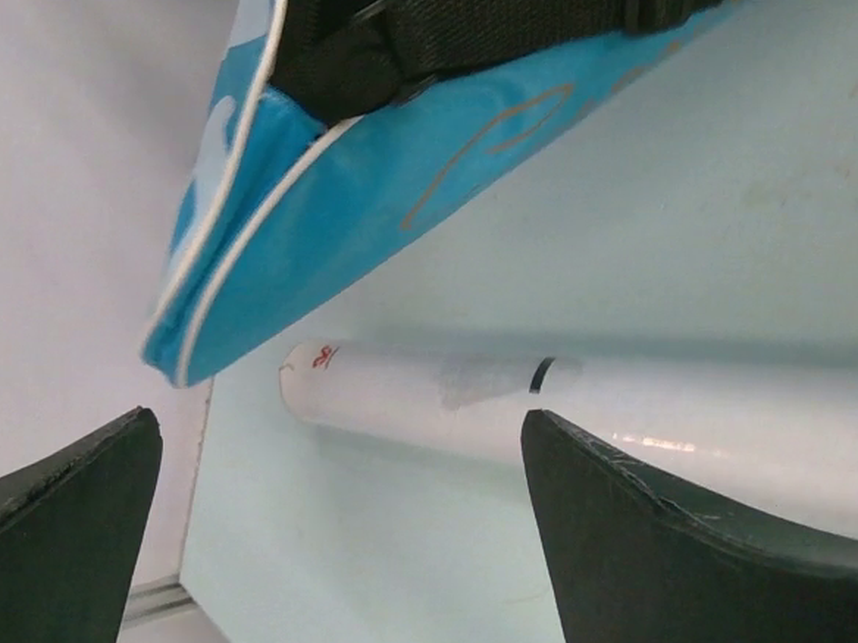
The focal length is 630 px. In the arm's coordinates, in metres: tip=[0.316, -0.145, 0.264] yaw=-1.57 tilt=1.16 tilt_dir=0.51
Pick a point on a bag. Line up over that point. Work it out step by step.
Bag: at (390, 96)
Going straight down, the gripper lands at: (680, 394)
Error right in the image: about 0.004 m
Error up in the image: about 0.081 m
Image right, in the arm's axes = (cos(yaw), sin(yaw)) = (cos(-1.57), sin(-1.57)) = (0.001, -1.000)
Image up, in the arm's axes = (-sin(yaw), cos(yaw)) = (1.000, 0.001)
Move = error right * image right + error up * image up = 0.004 * (0.001, -1.000) + 0.081 * (1.000, 0.001) = (0.081, -0.004) m
Goal = tip + move = (0.316, -0.145) + (0.081, -0.004) = (0.397, -0.149) m
Distance to move = sqrt(0.081^2 + (-0.004)^2) = 0.081 m
Lined up before the move (within 0.02 m)? 0.081 >= 0.02, so no
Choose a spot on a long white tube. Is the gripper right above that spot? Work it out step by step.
Long white tube: at (827, 445)
Going straight down, the gripper lands at: (680, 394)
Error right in the image: about 0.058 m
Error up in the image: about -0.018 m
Image right, in the arm's axes = (cos(yaw), sin(yaw)) = (cos(-1.57), sin(-1.57)) = (0.001, -1.000)
Image up, in the arm's axes = (-sin(yaw), cos(yaw)) = (1.000, 0.001)
Move = error right * image right + error up * image up = 0.058 * (0.001, -1.000) + (-0.018) * (1.000, 0.001) = (-0.018, -0.058) m
Goal = tip + move = (0.316, -0.145) + (-0.018, -0.058) = (0.298, -0.203) m
Distance to move = sqrt((-0.018)^2 + (-0.058)^2) = 0.061 m
Lined up (within 0.02 m)? 0.061 >= 0.02, so no
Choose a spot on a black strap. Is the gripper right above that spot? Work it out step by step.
Black strap: at (425, 37)
Going straight down, the gripper lands at: (680, 394)
Error right in the image: about 0.014 m (measured in the arm's xy plane; from this camera angle, the point appears left of the landing spot)
Error up in the image: about 0.093 m
Image right, in the arm's axes = (cos(yaw), sin(yaw)) = (cos(-1.57), sin(-1.57)) = (0.001, -1.000)
Image up, in the arm's axes = (-sin(yaw), cos(yaw)) = (1.000, 0.001)
Move = error right * image right + error up * image up = 0.014 * (0.001, -1.000) + 0.093 * (1.000, 0.001) = (0.093, -0.014) m
Goal = tip + move = (0.316, -0.145) + (0.093, -0.014) = (0.409, -0.159) m
Distance to move = sqrt(0.093^2 + (-0.014)^2) = 0.094 m
Lined up (within 0.02 m)? 0.094 >= 0.02, so no
